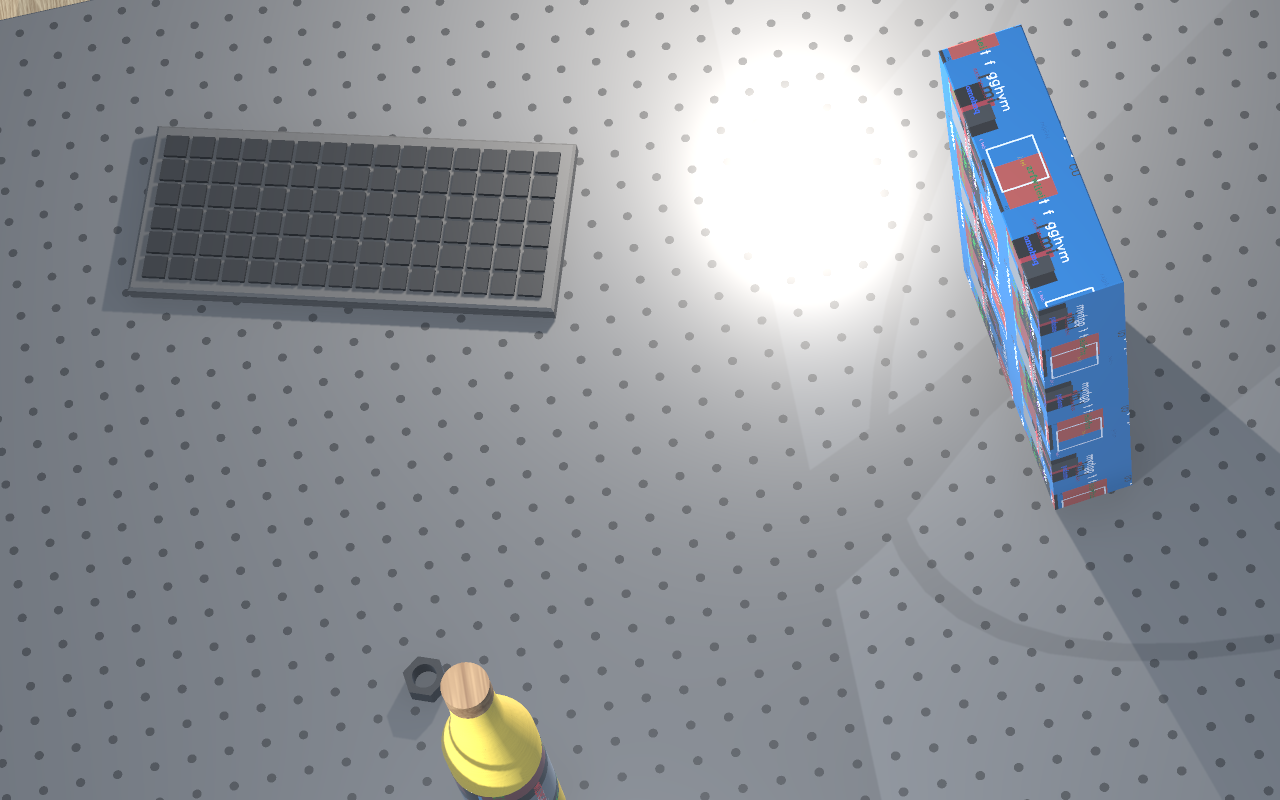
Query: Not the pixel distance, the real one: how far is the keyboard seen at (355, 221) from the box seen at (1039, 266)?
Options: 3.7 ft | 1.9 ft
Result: 1.9 ft
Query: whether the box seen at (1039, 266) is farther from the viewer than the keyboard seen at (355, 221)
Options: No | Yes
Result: No
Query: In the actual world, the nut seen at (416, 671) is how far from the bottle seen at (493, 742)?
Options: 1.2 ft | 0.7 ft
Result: 0.7 ft
